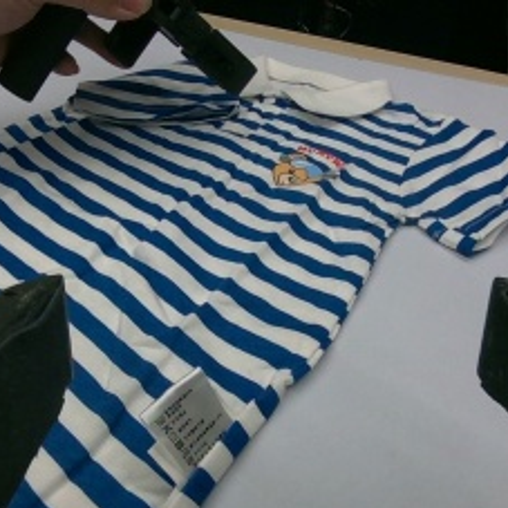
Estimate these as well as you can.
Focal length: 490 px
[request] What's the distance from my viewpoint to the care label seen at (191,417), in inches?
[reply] It's roughly 6.1 in from the lens.
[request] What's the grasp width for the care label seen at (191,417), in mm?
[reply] Around 26 mm, I'd say.
